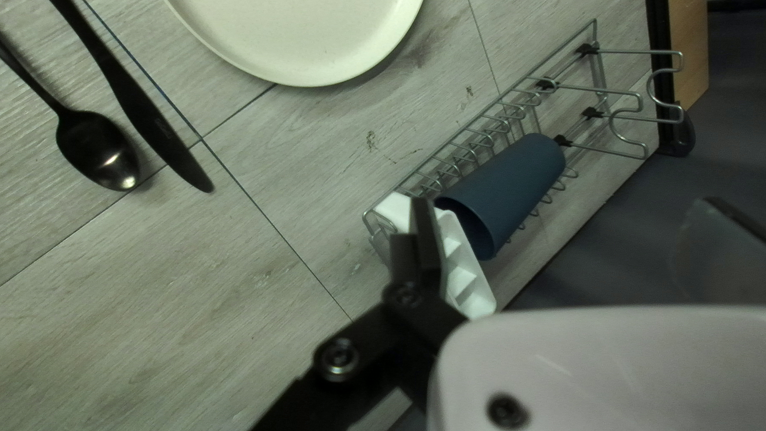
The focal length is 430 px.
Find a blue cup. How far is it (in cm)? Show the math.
Position in the image: (493, 198)
Endpoints: (486, 162), (528, 214)
Apparent span = sqrt((528 - 486)^2 + (214 - 162)^2) = 67 px
Physical span ≈ 7.2 cm
Depth = focal length * physical span / apparent span = 430 * 7.2 / 67 = 46.2 cm
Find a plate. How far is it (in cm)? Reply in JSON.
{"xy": [301, 42], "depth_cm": 37.7}
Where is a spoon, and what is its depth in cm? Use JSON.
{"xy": [97, 149], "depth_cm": 31.5}
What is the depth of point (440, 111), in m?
0.485
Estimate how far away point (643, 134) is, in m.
0.721
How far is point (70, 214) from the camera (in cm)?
32.9
